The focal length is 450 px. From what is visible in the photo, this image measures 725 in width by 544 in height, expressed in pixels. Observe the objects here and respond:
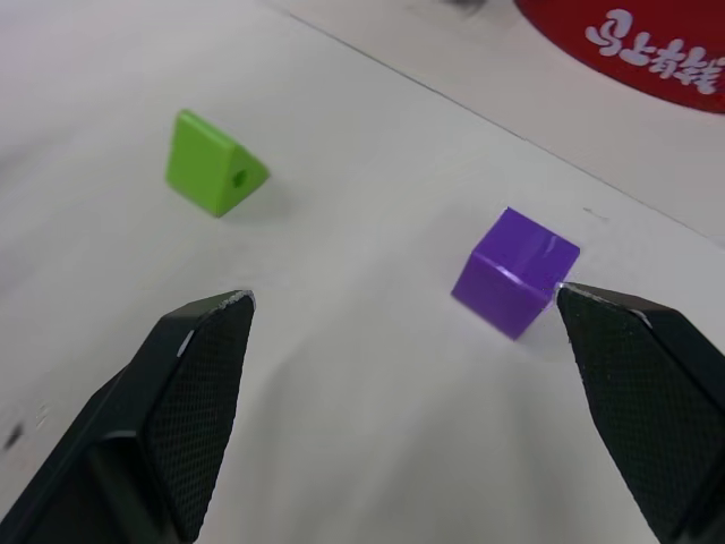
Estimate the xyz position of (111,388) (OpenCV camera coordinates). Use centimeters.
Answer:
(-3.6, 1.7, 6.3)

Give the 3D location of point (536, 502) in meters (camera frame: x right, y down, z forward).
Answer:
(0.043, 0.058, 0.108)

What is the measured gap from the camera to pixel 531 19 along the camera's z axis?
0.29 m

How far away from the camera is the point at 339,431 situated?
0.13 meters

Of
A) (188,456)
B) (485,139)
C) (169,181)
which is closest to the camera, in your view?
(188,456)

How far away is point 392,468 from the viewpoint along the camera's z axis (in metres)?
0.13

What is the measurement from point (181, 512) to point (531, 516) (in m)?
0.08

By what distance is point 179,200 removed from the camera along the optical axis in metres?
0.18

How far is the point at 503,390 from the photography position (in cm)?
14.4

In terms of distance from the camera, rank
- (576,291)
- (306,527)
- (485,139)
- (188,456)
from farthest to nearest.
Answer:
1. (485,139)
2. (306,527)
3. (576,291)
4. (188,456)

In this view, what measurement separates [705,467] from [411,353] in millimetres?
95

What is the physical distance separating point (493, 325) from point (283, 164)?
0.11 m

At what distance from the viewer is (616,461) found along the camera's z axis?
80 mm

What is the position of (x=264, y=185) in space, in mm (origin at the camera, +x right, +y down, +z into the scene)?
(-42, -36, 191)

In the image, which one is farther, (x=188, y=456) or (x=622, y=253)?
(x=622, y=253)

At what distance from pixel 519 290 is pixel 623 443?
6.8 cm

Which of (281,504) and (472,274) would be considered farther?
(472,274)

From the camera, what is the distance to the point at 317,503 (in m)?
0.12

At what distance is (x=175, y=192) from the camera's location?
185 mm

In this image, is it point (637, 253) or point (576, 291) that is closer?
point (576, 291)

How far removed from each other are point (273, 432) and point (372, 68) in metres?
0.21

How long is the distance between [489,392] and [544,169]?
123mm

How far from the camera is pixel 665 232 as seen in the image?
0.20 meters
